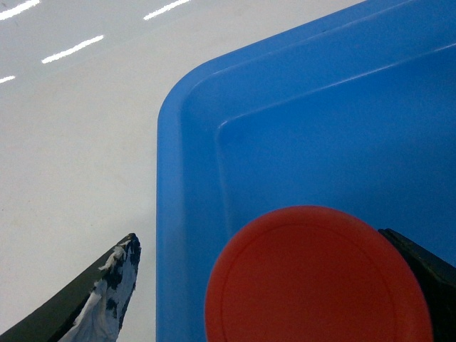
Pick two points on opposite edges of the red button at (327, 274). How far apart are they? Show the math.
Physical size ≈ 4.5 cm
Edges: (211, 274), (412, 274)
Size in the image = 412 − 211 = 201 px
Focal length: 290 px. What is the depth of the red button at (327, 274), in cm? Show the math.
Depth = focal length × physical size / size in the image = 290 × 4.5 / 201 = 6.5 cm
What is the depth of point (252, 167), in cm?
15.9
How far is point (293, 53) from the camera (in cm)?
15.7
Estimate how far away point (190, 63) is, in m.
0.23
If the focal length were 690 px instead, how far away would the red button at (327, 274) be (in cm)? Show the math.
Depth = focal length × physical size / size in the image = 690 × 4.5 / 201 = 15.4 cm
